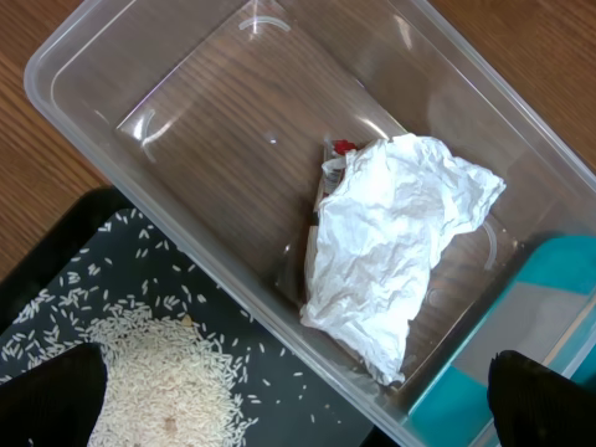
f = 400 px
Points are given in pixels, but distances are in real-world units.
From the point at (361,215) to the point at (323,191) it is 3.0 cm.
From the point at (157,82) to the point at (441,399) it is 32.1 cm.
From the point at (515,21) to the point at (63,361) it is 40.6 cm.
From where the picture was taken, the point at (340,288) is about 23.8 cm away.
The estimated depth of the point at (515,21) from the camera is 34.4 cm.
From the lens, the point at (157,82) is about 29.1 cm away.
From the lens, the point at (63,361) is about 8.0 cm away.
